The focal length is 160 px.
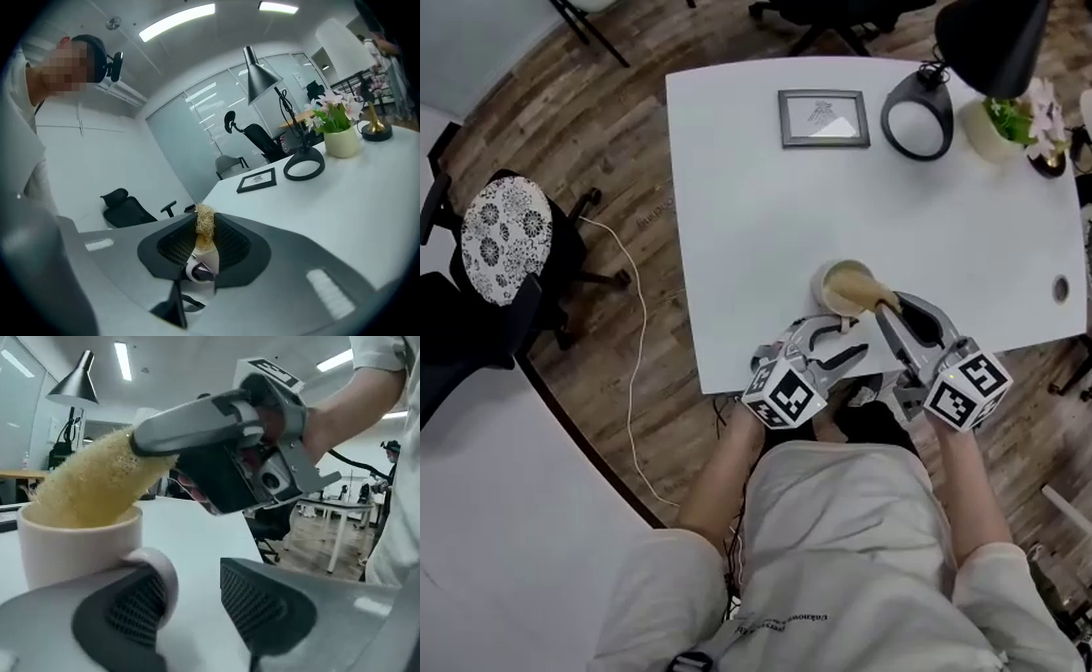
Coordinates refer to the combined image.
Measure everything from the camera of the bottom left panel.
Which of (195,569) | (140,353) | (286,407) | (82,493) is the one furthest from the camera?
(140,353)

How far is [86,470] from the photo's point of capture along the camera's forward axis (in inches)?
3.10

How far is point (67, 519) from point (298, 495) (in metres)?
0.163

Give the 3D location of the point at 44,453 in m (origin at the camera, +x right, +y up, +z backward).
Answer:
(-2.681, 0.751, -1.721)

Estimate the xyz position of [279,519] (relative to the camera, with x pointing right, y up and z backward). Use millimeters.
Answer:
(715, -167, -1609)

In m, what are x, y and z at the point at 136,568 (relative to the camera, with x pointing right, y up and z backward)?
(-0.040, -0.038, -0.084)

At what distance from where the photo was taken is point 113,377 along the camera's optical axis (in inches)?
103.81

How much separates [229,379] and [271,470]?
4.144 metres

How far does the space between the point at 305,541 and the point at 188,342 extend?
415.8 cm

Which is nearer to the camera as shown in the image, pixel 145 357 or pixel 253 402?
pixel 253 402

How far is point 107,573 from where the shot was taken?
74 mm

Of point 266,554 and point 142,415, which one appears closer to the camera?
point 142,415

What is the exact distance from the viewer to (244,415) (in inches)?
4.42

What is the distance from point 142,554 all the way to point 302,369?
4194 mm

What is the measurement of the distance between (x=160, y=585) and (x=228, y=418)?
0.116m

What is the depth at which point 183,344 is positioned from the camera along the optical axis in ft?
6.800

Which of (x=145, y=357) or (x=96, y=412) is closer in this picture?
(x=145, y=357)

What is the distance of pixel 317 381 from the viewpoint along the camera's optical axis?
2704mm

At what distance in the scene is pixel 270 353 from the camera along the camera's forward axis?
2202mm

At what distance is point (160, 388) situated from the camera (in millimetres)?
3395

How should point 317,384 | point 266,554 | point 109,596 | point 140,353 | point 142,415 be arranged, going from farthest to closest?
point 317,384 → point 140,353 → point 266,554 → point 142,415 → point 109,596

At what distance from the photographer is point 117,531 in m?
0.078

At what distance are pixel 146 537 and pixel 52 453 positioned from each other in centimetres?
284.7
